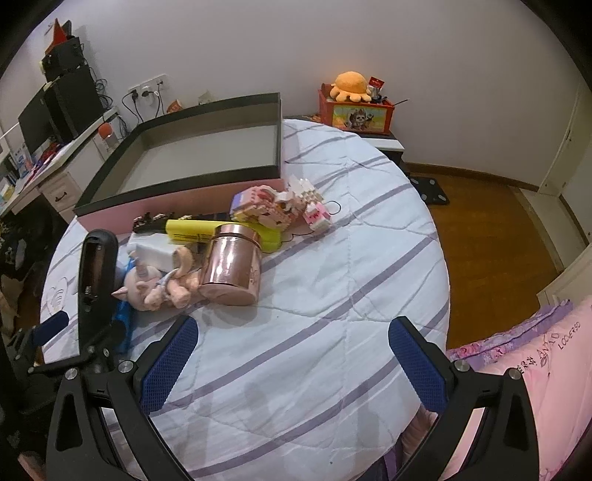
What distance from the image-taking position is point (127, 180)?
29.7 centimetres

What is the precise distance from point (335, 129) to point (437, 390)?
372mm

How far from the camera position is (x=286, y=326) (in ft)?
0.543

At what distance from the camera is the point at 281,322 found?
6.59 inches

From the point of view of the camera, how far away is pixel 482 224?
3.624 feet

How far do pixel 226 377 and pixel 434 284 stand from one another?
189mm

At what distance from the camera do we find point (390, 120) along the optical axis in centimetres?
85.9

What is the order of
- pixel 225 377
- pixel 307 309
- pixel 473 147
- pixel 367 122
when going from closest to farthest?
pixel 225 377 < pixel 307 309 < pixel 367 122 < pixel 473 147

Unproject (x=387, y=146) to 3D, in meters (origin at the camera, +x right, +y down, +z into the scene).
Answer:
(0.424, -0.475, 0.865)

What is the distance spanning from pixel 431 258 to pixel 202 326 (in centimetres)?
21.5

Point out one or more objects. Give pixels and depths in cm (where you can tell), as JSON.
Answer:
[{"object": "pink quilt", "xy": [558, 382]}, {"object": "copper-coloured tin", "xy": [232, 262], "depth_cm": 16.0}, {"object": "yellow tube", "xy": [199, 229], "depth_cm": 18.4}, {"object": "pink unicorn toy", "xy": [155, 285], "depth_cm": 16.1}, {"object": "pink box", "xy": [207, 151], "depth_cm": 31.3}]

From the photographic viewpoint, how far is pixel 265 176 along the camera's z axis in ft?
0.629

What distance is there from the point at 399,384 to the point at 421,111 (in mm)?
1449

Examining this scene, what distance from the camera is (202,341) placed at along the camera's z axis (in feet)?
0.528

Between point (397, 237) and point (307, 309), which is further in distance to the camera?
point (397, 237)

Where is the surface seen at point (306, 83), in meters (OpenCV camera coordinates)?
(0.073, -0.852, 0.905)

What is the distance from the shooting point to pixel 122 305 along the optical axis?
0.162 meters

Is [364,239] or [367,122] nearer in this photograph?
[364,239]
